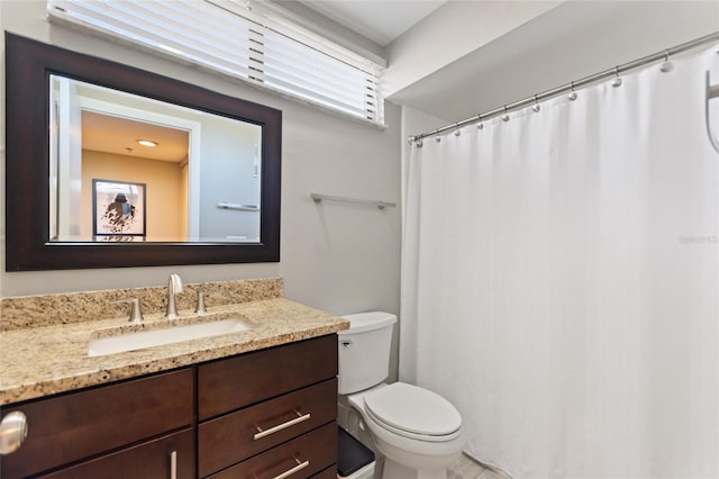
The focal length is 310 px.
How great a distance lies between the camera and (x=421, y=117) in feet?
7.21

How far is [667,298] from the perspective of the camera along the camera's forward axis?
1.18m

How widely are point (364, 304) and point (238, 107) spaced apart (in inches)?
49.9

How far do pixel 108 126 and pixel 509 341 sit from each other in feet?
6.62

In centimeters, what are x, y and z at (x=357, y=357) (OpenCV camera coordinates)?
(-1, 61, 161)

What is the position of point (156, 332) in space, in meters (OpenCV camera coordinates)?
(-0.72, 0.33, 1.11)

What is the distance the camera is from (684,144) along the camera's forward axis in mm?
1142

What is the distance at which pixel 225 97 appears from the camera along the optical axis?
54.9 inches

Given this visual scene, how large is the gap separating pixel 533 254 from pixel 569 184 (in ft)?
1.18

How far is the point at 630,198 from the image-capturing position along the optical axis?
125cm

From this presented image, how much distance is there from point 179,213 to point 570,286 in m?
1.75

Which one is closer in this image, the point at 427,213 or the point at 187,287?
the point at 187,287

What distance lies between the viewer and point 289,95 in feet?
5.17

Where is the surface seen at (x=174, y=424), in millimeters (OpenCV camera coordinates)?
(-471, 471, 792)

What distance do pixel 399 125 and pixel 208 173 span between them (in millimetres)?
1278

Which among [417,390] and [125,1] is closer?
[125,1]

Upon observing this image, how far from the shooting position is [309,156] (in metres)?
1.67

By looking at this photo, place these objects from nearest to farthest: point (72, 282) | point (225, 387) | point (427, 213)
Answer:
point (225, 387) < point (72, 282) < point (427, 213)

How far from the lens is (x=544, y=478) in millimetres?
1464

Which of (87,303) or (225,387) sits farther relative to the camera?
(87,303)

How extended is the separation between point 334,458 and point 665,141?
170cm

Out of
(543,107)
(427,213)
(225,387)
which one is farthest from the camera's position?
(427,213)

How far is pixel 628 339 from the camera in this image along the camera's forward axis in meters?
1.26
